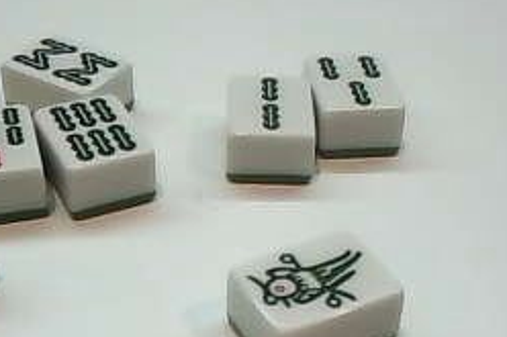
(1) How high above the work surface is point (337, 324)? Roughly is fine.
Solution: It's 0.02 m up.
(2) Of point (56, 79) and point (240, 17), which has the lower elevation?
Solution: It's point (240, 17).
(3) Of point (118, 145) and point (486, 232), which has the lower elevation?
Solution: Point (486, 232) is lower.
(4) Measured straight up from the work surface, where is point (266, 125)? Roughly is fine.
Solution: It's 0.02 m up.
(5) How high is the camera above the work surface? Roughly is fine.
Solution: The camera is at 0.20 m.
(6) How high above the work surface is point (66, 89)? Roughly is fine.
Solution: It's 0.02 m up.
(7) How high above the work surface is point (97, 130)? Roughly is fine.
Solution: Its height is 0.02 m.
